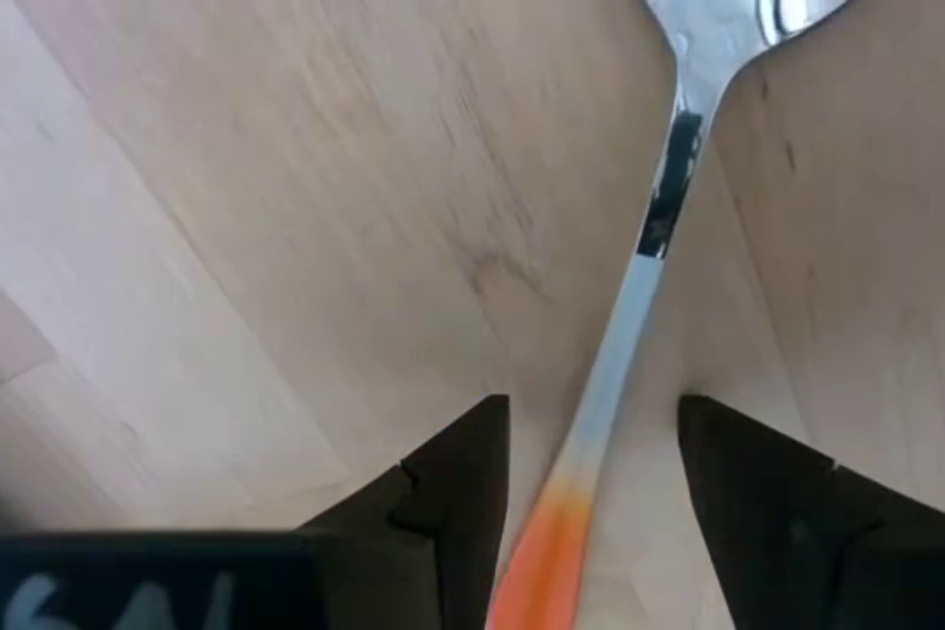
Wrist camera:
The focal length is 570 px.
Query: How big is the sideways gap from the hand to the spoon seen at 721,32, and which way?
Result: right: 0.014 m
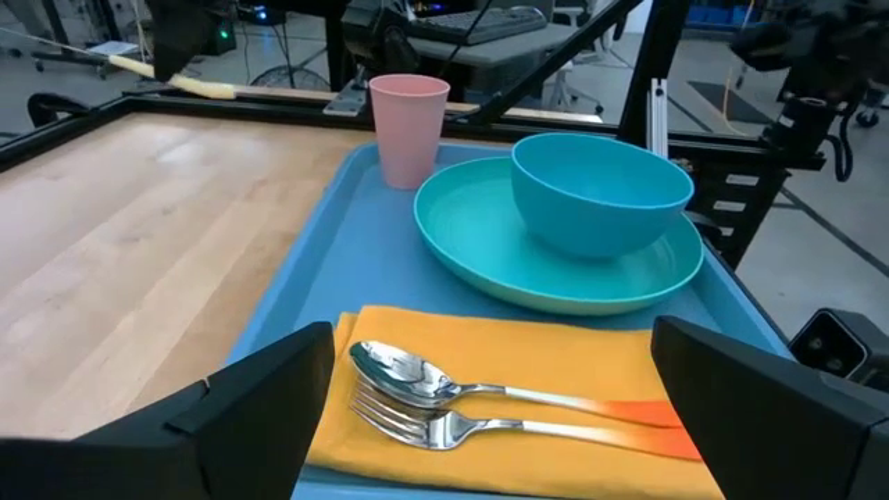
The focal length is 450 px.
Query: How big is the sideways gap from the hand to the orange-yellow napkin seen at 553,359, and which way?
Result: right: 0.059 m
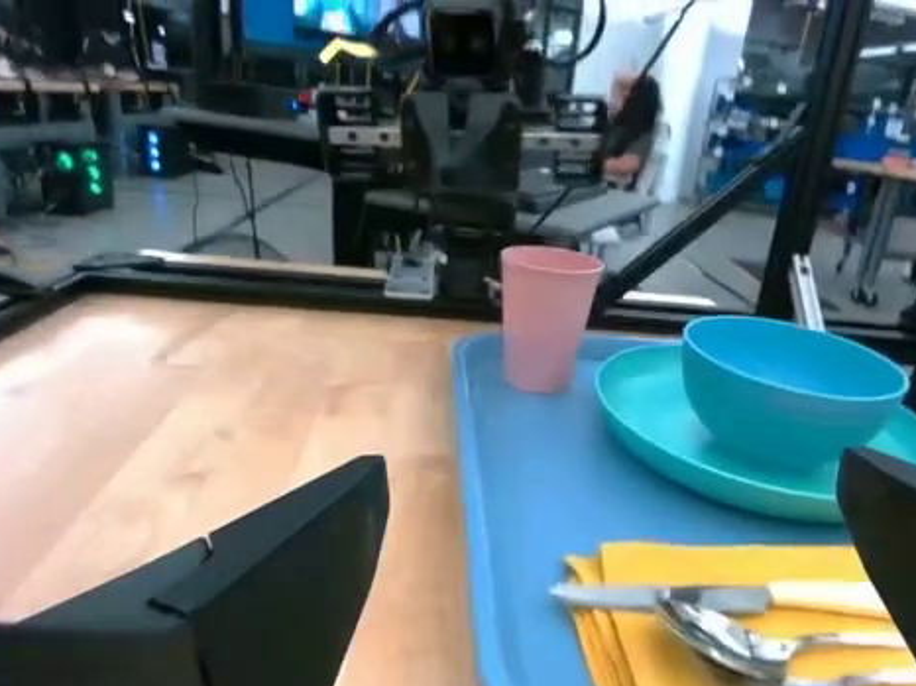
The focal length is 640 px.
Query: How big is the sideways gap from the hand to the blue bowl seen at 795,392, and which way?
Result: right: 0.141 m
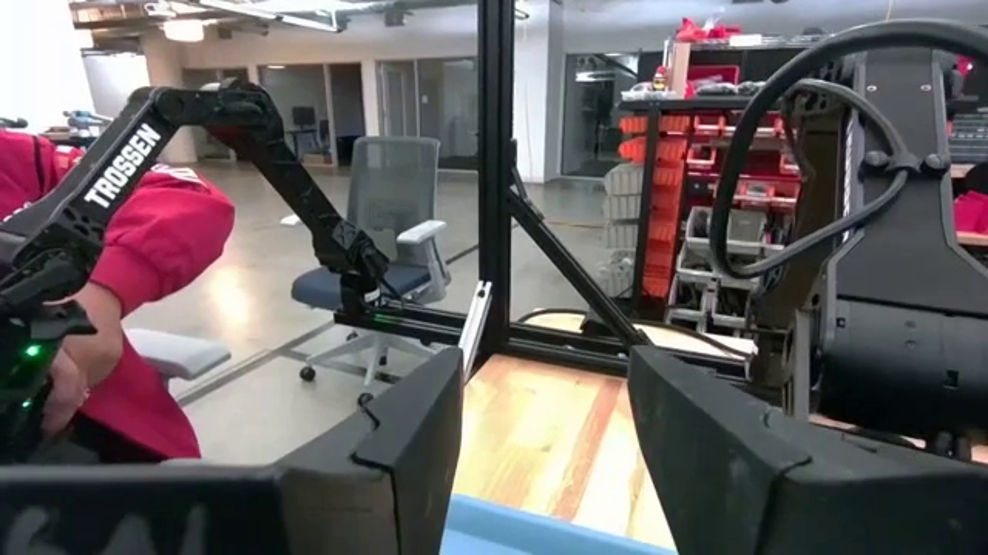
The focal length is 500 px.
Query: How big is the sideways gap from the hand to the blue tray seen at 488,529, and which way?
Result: left: 0.017 m
